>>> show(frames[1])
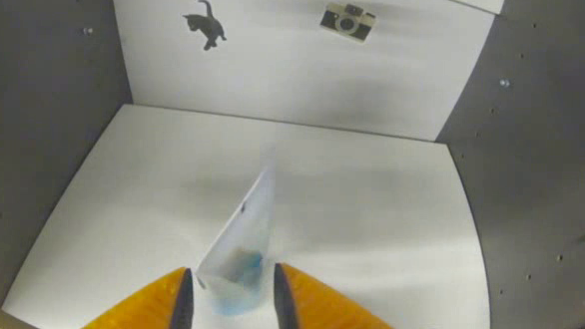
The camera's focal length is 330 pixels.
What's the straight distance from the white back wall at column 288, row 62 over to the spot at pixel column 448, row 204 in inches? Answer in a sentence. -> The actual distance between the white back wall at column 288, row 62 and the spot at pixel column 448, row 204 is close to 7.9 inches.
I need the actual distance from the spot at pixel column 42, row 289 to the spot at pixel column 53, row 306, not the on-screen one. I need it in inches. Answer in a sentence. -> The spot at pixel column 42, row 289 and the spot at pixel column 53, row 306 sit about 0.6 inches from each other.
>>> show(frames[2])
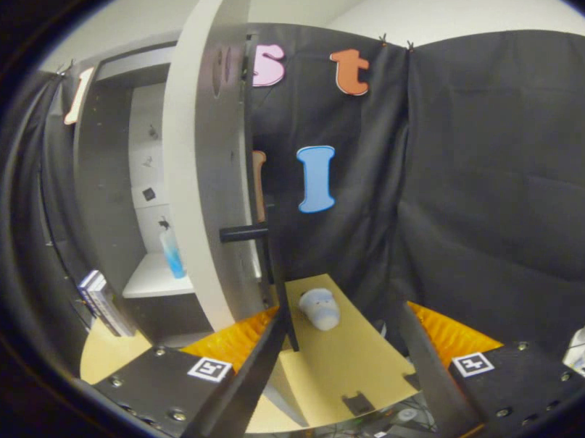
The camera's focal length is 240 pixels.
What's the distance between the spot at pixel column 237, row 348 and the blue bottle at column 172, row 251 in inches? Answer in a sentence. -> The spot at pixel column 237, row 348 and the blue bottle at column 172, row 251 are 18.5 inches apart.
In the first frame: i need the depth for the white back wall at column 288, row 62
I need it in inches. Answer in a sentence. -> From where the picture was taken, the white back wall at column 288, row 62 is about 10.9 inches away.
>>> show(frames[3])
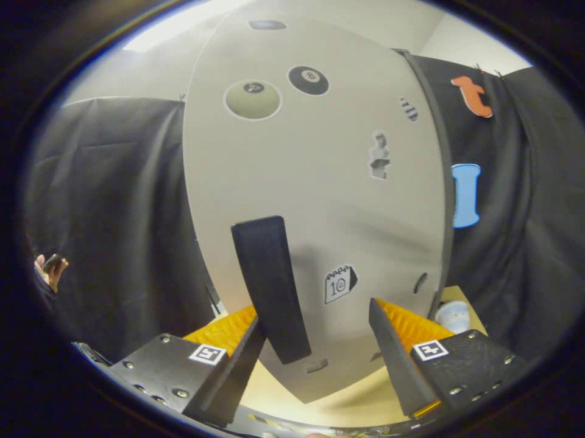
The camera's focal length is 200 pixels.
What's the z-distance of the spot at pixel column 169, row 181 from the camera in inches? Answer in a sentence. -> Looking through the camera, the spot at pixel column 169, row 181 is about 29.3 inches away.
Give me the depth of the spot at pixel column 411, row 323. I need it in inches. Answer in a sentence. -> From the viewpoint of this photo, the spot at pixel column 411, row 323 is 3.5 inches away.
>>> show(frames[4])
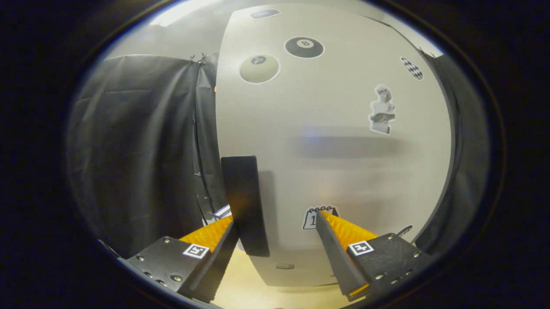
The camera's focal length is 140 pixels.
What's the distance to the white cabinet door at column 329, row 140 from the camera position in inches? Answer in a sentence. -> The camera sees the white cabinet door at column 329, row 140 at a depth of 4.8 inches.
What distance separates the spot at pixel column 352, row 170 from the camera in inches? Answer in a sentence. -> The spot at pixel column 352, row 170 is at a depth of 4.8 inches.
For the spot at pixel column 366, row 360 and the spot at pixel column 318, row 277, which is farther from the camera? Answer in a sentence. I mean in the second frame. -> Depth comparison of the spot at pixel column 366, row 360 and the spot at pixel column 318, row 277: the farther is the spot at pixel column 318, row 277.
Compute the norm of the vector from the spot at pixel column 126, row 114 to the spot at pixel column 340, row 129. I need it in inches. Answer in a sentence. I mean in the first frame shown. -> The distance from the spot at pixel column 126, row 114 to the spot at pixel column 340, row 129 is 8.5 inches.
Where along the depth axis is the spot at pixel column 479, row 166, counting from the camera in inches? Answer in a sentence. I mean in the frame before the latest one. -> Along the camera's viewing axis, the spot at pixel column 479, row 166 is 18.9 inches out.
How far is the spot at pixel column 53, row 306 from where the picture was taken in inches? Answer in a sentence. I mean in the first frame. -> The spot at pixel column 53, row 306 lies at roughly 5.8 inches from the camera.
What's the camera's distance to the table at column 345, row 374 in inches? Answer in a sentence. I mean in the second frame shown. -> The table at column 345, row 374 appears at a camera distance of 19.3 inches.
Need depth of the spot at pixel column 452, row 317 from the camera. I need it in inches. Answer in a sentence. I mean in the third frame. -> Measured from the camera, the spot at pixel column 452, row 317 is 16.5 inches away.
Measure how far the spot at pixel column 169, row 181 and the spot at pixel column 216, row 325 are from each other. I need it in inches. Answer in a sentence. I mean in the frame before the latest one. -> The distance of the spot at pixel column 169, row 181 from the spot at pixel column 216, row 325 is about 33.7 inches.
